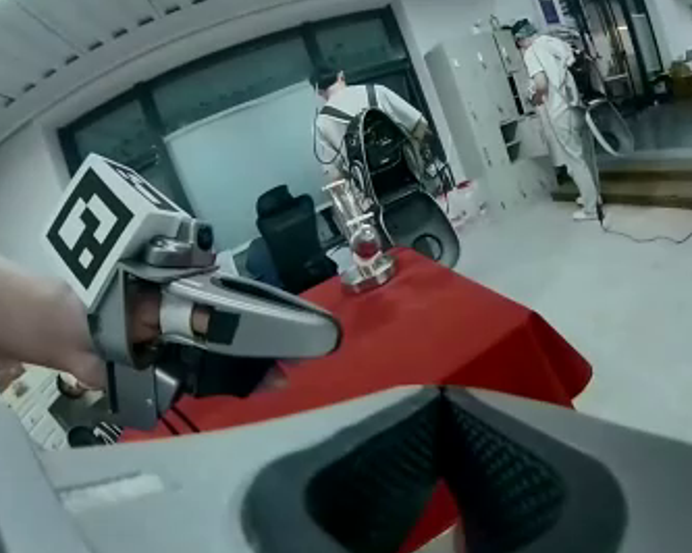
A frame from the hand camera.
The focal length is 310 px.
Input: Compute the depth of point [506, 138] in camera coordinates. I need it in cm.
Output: 258.4
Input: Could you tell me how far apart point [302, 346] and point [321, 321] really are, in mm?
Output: 19
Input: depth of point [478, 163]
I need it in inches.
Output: 103.1
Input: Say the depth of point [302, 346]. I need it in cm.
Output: 20.0
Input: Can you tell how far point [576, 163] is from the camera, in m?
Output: 1.796
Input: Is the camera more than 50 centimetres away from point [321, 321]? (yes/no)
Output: No.
